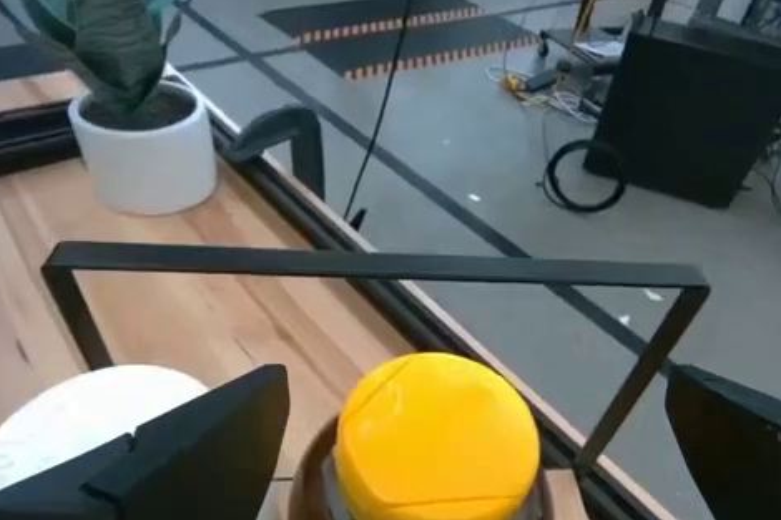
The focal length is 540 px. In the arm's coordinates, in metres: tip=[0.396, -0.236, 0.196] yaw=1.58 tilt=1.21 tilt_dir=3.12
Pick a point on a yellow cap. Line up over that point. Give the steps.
Yellow cap: at (437, 447)
Spot straight below the gripper: (473, 433)
Offset right in the picture ≈ -0.008 m
Offset up in the picture ≈ -0.003 m
Picture right, in the arm's axes = (cos(yaw), sin(yaw)) = (cos(1.58), sin(1.58)) = (-0.009, 1.000)
Picture up, in the arm's axes = (-sin(yaw), cos(yaw)) = (-1.000, -0.009)
Move = offset right · picture right + offset up · picture up = -0.008 · (-0.009, 1.000) + (-0.003) · (-1.000, -0.009) = (0.003, -0.008) m
Goal = tip + move = (0.396, -0.236) + (0.003, -0.008) = (0.399, -0.244) m
Distance to move = √(0.003² + (-0.008)²) = 0.009 m
Lined up before moving (within 0.02 m)? 0.009 < 0.02, so yes
